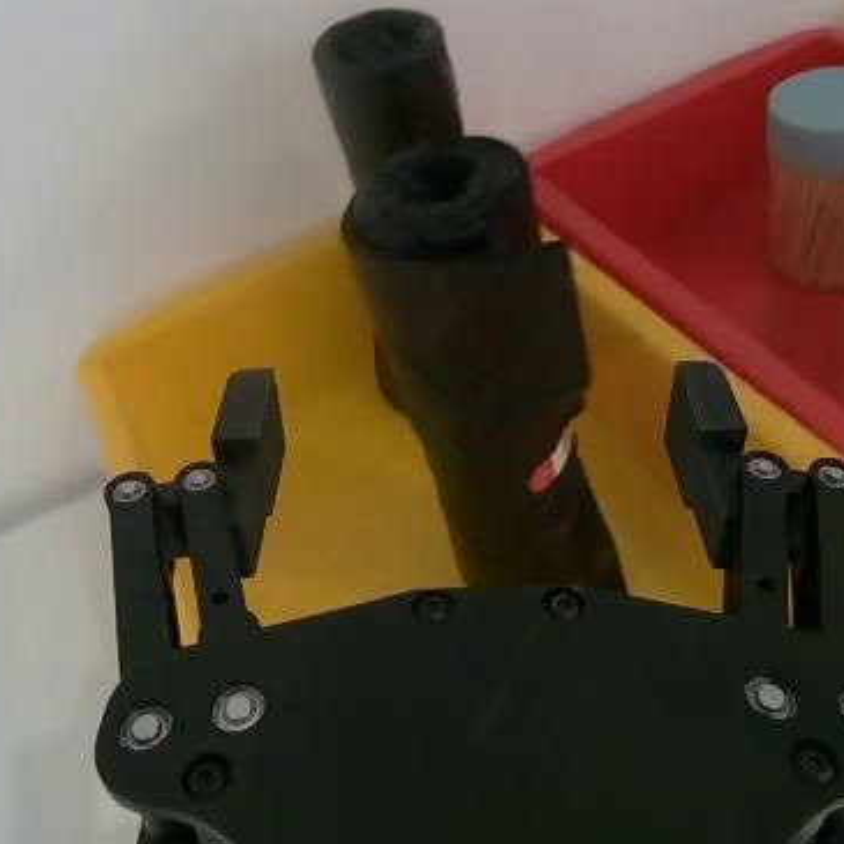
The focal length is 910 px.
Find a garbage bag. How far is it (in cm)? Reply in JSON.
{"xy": [486, 336], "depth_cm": 20.7}
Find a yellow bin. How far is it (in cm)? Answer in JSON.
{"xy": [317, 463], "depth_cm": 37.7}
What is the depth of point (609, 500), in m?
0.332
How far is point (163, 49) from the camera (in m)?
0.324
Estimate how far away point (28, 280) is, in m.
0.349
